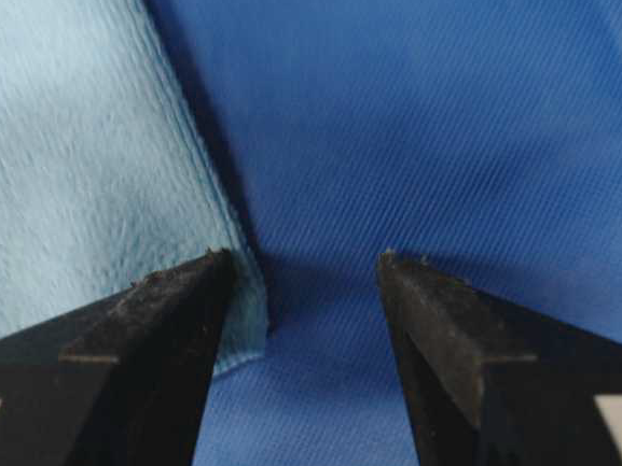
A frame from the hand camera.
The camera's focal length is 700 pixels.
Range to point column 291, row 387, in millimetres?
156 mm.
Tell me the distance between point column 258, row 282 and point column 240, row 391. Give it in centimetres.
2.6 cm.
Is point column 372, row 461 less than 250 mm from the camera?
Yep.
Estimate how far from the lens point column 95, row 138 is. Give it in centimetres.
15.3 cm.
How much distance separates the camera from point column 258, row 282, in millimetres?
168 mm.
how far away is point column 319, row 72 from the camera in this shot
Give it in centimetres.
15.2 cm.
